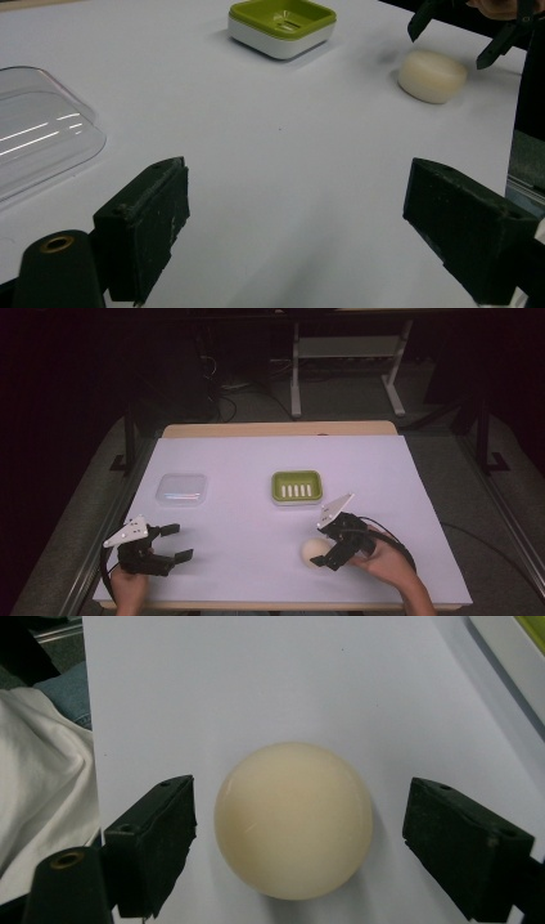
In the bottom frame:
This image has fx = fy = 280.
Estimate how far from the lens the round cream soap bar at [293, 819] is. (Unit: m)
0.108 m
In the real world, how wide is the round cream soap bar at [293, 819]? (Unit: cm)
6.4 cm
